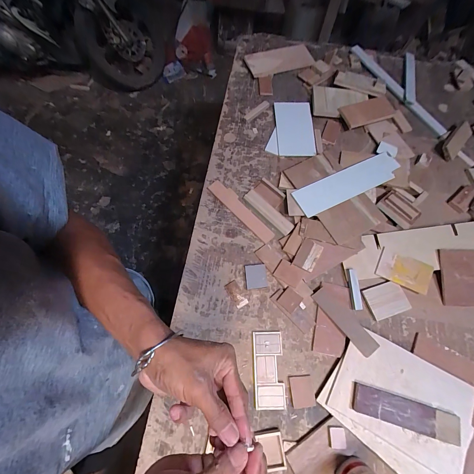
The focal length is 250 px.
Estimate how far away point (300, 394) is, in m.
0.548
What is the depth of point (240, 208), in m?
0.697
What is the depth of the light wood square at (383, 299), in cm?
62.2
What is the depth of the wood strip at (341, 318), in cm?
59.5
